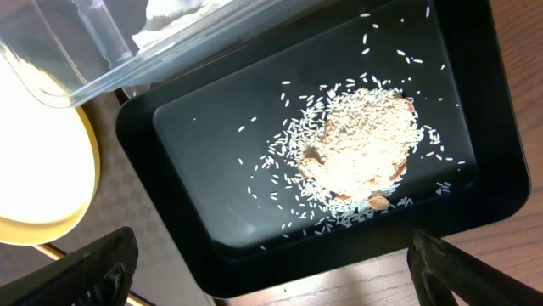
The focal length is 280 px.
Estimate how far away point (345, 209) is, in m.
0.252
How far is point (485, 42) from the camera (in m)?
0.187
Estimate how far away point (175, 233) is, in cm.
23.7
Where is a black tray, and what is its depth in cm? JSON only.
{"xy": [181, 140], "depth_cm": 25.1}
